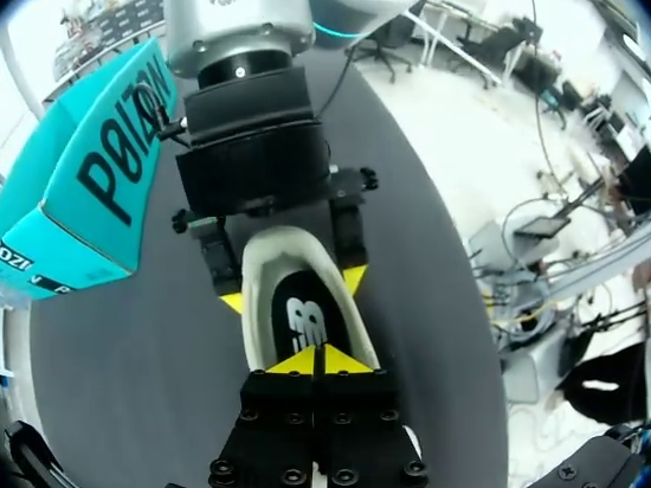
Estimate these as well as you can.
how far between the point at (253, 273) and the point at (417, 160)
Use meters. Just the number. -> 0.281
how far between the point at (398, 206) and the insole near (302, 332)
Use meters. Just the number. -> 0.186
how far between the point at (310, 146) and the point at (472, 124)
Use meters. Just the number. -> 2.144
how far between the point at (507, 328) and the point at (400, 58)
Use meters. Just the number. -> 2.466
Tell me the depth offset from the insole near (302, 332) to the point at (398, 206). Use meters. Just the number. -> 0.108
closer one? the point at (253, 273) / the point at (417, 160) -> point at (253, 273)
